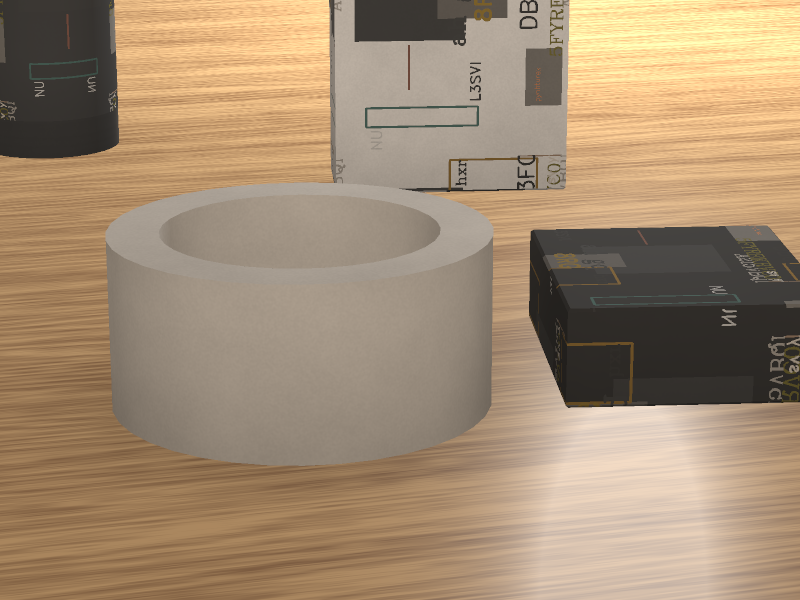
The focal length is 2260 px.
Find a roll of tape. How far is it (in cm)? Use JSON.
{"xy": [300, 329], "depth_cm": 56.4}
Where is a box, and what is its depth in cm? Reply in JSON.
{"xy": [667, 315], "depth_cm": 60.9}
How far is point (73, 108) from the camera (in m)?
0.89
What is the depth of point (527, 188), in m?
0.85
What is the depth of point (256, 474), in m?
0.57
